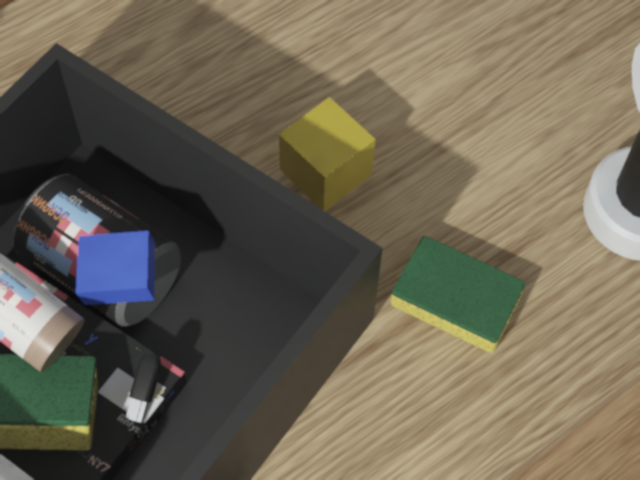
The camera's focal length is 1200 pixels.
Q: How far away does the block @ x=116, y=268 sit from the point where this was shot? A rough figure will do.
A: 33 inches
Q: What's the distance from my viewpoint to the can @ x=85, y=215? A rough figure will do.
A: 35 inches
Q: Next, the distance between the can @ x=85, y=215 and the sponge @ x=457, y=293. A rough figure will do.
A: 11 inches
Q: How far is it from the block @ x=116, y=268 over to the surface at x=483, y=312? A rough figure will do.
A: 11 inches
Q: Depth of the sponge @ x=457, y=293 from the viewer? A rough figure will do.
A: 36 inches
